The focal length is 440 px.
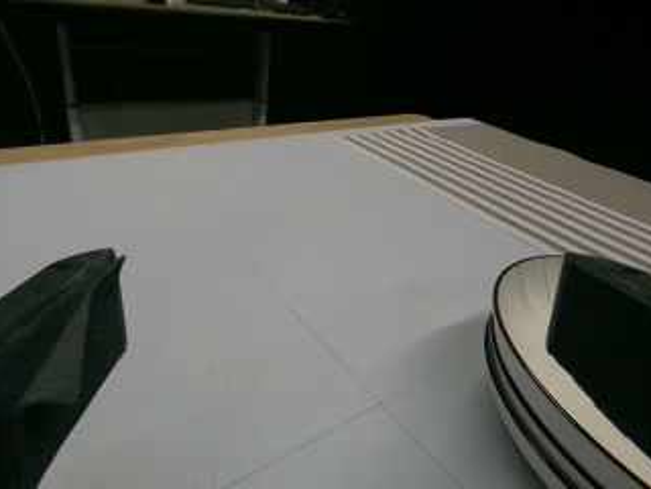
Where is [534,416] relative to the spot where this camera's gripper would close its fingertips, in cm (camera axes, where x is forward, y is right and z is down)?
(4.7, 7.2, 5.3)

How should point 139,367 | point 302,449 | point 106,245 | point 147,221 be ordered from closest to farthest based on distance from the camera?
point 302,449 → point 139,367 → point 106,245 → point 147,221

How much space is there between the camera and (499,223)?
39.7 centimetres

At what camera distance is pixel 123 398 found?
7.33 inches

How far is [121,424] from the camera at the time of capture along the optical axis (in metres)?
0.176

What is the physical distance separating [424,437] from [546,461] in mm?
52

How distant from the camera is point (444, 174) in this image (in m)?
0.480

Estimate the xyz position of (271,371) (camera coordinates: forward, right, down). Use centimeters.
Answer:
(21.4, -2.7, 6.2)

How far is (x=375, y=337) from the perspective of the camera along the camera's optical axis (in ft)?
0.812

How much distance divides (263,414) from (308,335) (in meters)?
0.057

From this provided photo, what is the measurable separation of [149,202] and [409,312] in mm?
216

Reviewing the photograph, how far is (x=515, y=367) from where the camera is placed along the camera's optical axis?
0.575 ft

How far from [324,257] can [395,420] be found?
0.133 m

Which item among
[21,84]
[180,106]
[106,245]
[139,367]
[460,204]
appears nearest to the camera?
[139,367]

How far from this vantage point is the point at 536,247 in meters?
0.367

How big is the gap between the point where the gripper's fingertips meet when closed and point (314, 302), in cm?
15.4

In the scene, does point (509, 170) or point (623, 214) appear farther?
point (509, 170)

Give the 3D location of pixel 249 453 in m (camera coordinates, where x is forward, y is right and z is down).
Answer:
(0.176, -0.031, 0.084)

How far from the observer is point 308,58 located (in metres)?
1.887

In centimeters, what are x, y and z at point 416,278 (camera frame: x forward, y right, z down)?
(30.4, 6.1, 2.3)

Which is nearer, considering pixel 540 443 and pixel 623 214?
pixel 540 443

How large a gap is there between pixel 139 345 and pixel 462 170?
398 millimetres

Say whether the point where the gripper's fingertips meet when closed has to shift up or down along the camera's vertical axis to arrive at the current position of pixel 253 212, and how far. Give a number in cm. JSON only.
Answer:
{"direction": "up", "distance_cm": 3.3}

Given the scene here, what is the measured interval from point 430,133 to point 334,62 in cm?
121.0

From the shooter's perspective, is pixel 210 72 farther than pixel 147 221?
Yes

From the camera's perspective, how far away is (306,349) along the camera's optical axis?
231 millimetres

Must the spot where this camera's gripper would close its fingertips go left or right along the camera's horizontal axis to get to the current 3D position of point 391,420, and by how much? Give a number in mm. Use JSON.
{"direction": "right", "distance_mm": 28}
